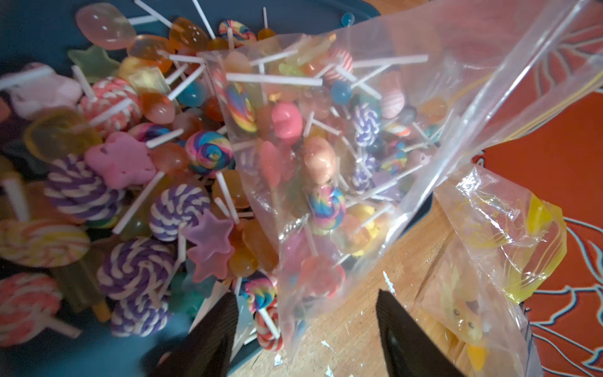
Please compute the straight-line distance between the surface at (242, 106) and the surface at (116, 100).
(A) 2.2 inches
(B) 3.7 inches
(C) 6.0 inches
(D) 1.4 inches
(A) 2.2 inches
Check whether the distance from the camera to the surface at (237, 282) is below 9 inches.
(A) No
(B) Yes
(B) Yes
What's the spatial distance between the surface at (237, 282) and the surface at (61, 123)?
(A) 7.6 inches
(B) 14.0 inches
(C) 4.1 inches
(C) 4.1 inches
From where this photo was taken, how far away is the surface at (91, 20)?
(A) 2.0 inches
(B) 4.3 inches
(B) 4.3 inches
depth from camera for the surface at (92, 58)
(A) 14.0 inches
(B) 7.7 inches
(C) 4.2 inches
(C) 4.2 inches
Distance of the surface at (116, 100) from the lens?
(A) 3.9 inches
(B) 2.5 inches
(A) 3.9 inches
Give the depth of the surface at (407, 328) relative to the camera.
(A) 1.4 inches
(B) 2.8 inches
(B) 2.8 inches
